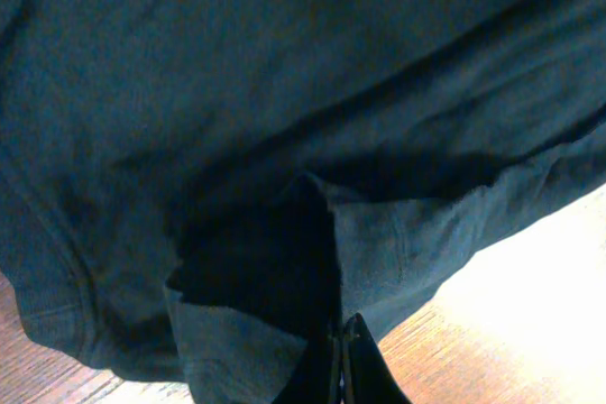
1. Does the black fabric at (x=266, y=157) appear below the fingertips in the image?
no
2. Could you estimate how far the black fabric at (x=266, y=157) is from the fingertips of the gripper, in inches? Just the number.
3.7
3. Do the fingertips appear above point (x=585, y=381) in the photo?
yes
